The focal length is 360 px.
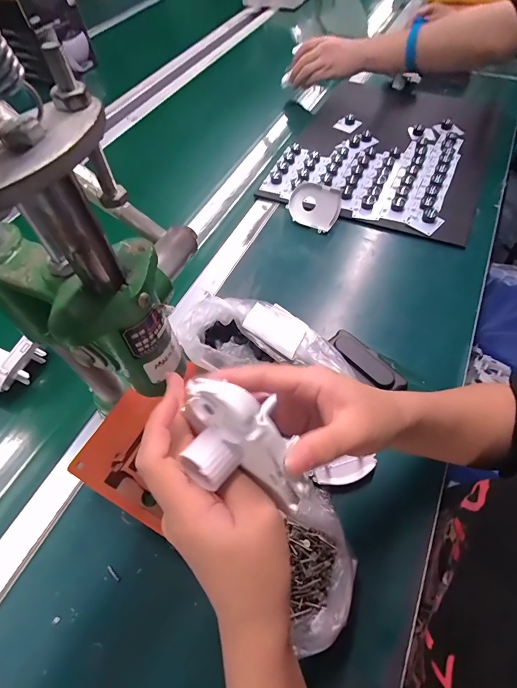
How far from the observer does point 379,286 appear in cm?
53.6

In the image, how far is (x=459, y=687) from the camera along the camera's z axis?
0.21 metres

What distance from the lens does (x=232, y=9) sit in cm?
136.9

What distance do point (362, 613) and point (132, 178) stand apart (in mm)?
1768

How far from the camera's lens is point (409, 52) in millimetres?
707

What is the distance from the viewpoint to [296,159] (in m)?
0.70

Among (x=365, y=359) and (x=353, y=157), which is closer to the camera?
(x=365, y=359)

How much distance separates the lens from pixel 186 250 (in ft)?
0.90

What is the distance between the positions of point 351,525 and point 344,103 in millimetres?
1026

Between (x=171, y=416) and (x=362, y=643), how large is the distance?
0.27 metres

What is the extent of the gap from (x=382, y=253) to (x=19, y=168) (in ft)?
1.70

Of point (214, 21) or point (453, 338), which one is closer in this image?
point (453, 338)

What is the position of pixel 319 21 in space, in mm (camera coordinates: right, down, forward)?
(217, -1149, 1295)

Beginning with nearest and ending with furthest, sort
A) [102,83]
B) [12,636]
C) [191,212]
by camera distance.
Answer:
[12,636]
[102,83]
[191,212]

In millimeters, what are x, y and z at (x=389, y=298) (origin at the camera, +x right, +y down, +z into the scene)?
(189, -66, 525)

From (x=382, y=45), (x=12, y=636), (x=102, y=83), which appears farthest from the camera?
(x=102, y=83)

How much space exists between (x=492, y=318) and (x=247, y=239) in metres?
0.54

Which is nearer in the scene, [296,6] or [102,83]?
[102,83]

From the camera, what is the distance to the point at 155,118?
1.42 m

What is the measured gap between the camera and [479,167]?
0.68 m

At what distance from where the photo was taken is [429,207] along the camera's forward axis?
586 millimetres

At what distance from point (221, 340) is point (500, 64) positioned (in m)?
0.77

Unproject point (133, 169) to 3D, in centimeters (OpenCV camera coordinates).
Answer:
(-55.0, -77.0, 160.7)
